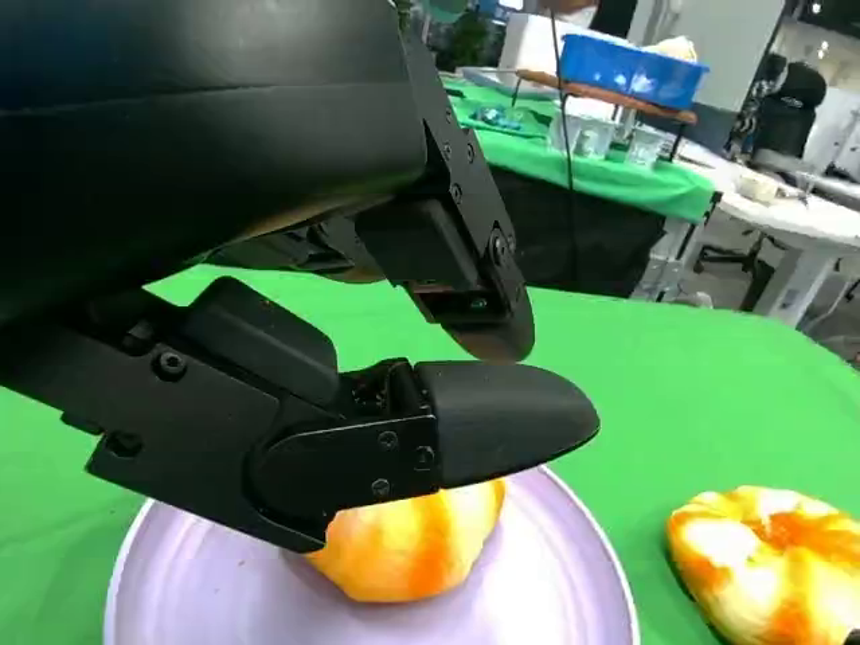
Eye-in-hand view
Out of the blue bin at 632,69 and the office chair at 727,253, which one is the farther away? My answer is the office chair.
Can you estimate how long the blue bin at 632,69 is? Somewhere around 23.4 centimeters.
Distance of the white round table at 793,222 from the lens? It's roughly 93.8 centimeters from the lens.
